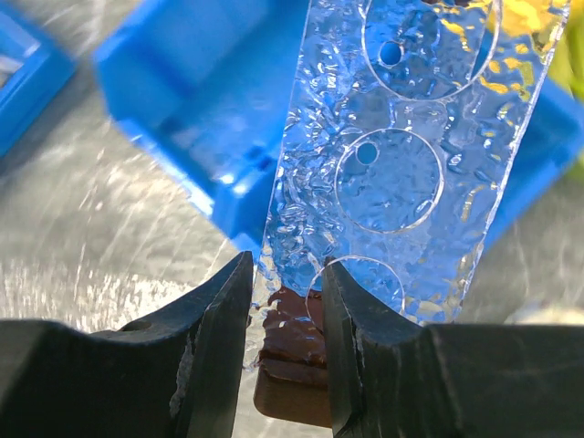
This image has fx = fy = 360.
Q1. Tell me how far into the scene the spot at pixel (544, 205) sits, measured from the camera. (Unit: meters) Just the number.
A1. 0.336

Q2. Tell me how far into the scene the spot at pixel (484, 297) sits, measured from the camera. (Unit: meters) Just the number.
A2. 0.334

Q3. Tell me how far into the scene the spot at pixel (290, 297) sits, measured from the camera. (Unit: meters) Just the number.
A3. 0.134

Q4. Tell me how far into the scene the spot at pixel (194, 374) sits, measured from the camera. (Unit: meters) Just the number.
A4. 0.071

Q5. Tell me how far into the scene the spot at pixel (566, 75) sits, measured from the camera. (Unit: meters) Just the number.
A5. 0.274

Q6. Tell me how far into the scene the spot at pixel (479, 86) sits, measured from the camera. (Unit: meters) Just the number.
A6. 0.119

